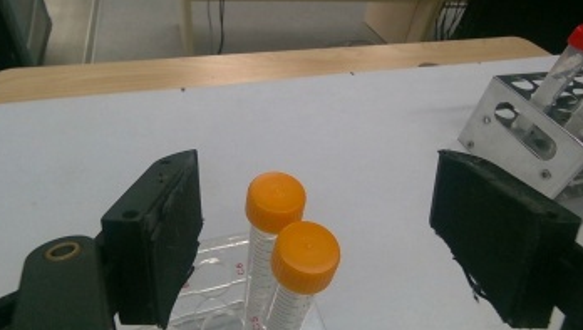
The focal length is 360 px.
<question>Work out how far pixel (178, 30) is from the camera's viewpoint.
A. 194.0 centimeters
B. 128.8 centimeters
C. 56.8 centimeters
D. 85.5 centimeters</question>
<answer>A.</answer>
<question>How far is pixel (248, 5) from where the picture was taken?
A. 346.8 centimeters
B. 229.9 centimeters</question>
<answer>B.</answer>
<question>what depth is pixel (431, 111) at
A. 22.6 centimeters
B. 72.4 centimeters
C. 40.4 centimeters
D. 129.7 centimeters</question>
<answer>C.</answer>
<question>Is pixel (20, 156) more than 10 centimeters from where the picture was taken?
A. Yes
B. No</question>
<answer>A.</answer>
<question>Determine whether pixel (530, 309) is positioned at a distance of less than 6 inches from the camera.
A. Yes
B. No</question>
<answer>A.</answer>
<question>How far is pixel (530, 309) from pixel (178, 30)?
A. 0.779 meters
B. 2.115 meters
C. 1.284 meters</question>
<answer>B.</answer>
